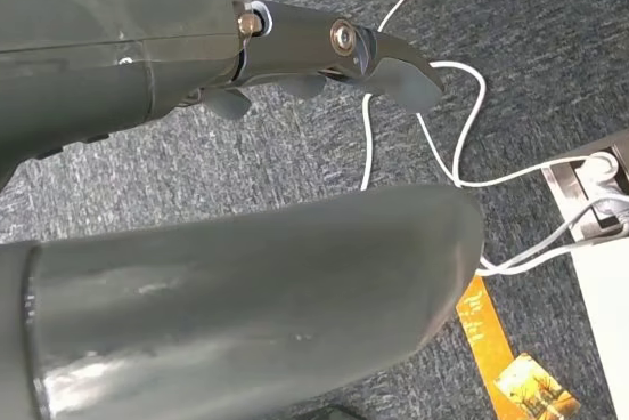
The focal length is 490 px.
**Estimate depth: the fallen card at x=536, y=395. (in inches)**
22.3 inches

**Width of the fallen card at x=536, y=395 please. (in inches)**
2.0 inches

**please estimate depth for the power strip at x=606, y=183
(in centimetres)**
57.0 centimetres

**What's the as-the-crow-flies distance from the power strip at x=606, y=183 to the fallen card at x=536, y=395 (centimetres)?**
26.1 centimetres

